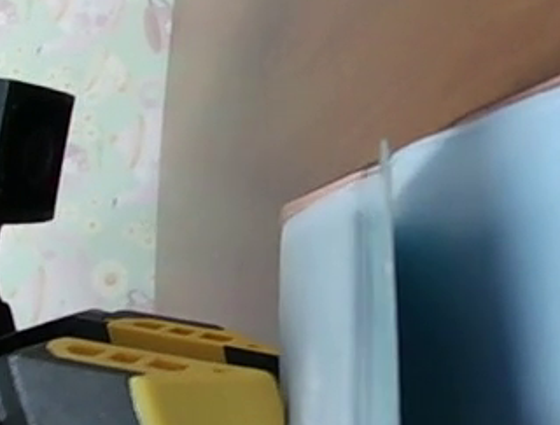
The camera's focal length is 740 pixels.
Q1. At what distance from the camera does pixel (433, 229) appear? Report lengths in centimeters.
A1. It's roughly 11.9 cm from the lens.

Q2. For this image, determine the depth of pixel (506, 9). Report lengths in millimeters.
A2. 114 mm.

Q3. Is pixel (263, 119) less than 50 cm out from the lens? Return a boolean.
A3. true

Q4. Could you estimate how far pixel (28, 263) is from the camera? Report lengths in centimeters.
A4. It's roughly 73.5 cm from the lens.

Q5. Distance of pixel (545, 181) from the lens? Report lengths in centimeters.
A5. 8.9 cm.

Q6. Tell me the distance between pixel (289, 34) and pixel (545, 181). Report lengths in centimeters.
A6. Best guess: 17.3 cm.

